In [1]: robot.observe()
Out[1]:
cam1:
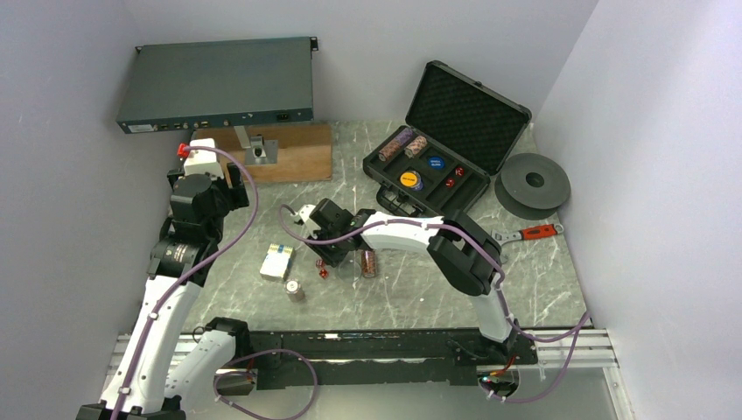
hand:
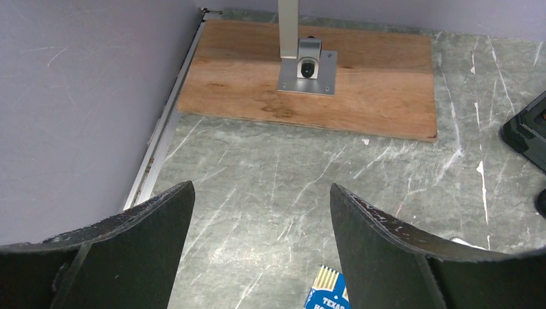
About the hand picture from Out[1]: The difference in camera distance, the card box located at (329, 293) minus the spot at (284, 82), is -14.5 centimeters.
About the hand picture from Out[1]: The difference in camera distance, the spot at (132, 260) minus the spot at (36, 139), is -22.7 centimeters.
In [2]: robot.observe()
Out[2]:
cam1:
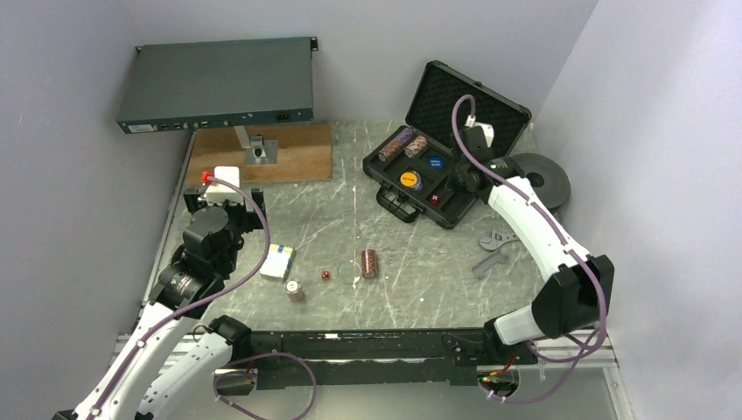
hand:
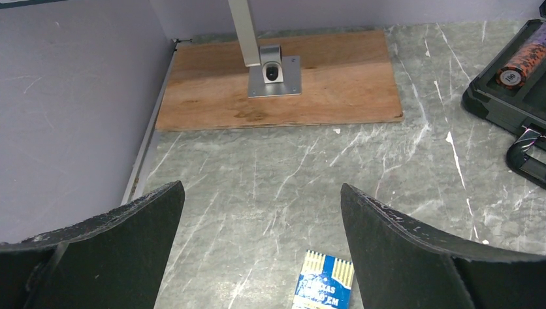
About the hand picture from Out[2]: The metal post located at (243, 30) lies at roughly 44.3 centimeters from the camera.
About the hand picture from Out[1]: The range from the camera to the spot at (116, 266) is 7.7 centimeters.
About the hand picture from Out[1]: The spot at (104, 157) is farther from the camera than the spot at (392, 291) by 34.6 centimeters.
